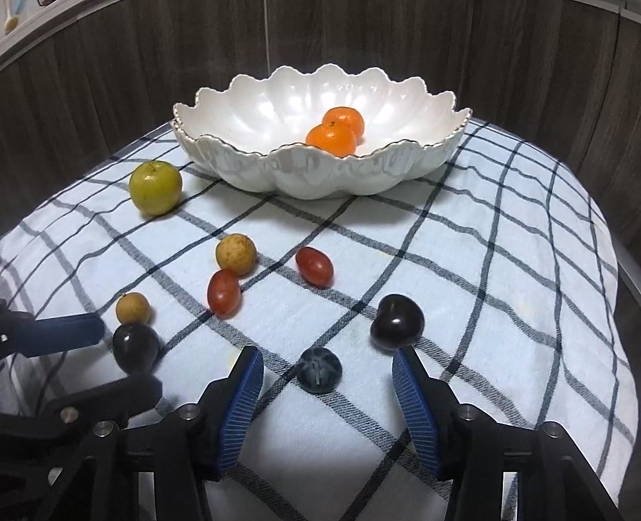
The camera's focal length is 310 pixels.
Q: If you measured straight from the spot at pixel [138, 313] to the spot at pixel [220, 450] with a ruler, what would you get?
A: 11.5 centimeters.
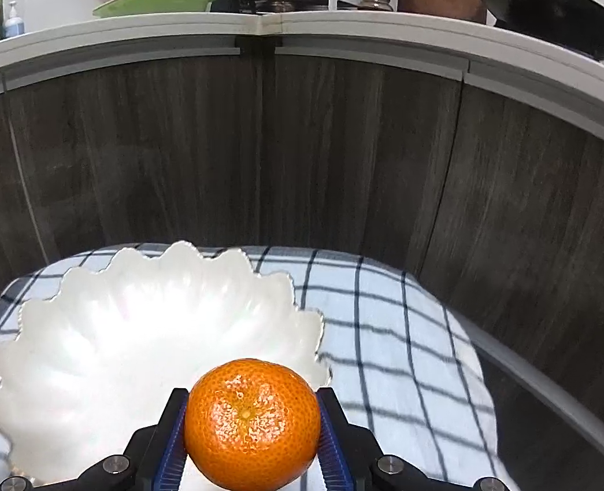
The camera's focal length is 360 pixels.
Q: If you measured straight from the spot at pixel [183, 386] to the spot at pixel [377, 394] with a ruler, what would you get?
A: 17.6 centimeters.
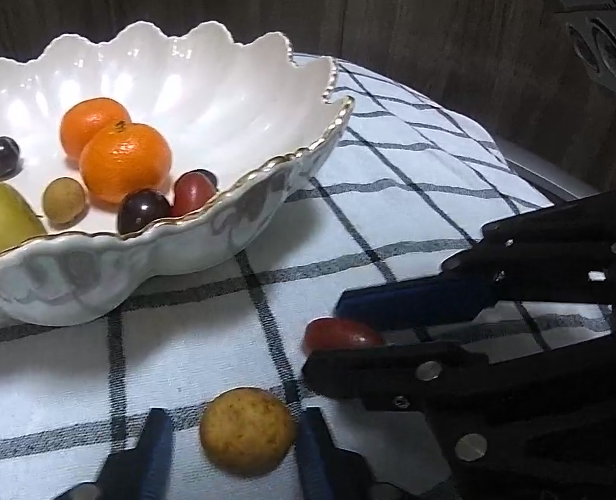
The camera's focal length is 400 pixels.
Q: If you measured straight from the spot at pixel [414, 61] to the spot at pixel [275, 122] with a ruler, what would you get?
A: 32.3 centimeters.
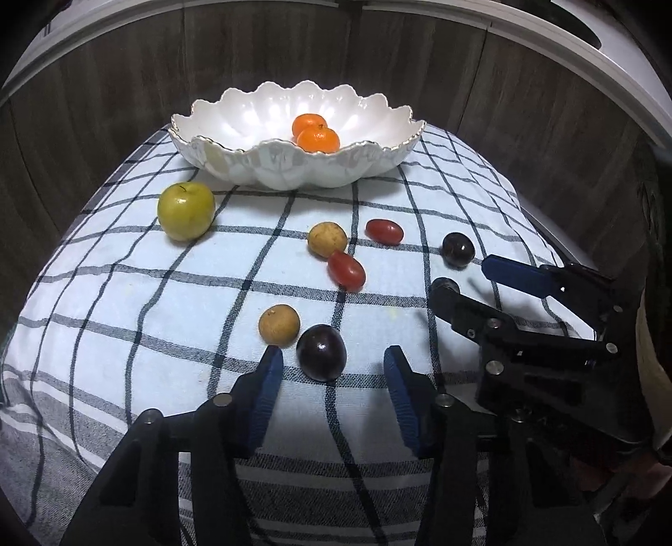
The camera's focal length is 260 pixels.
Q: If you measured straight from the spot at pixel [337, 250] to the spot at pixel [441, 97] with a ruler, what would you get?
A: 52.0 centimeters.
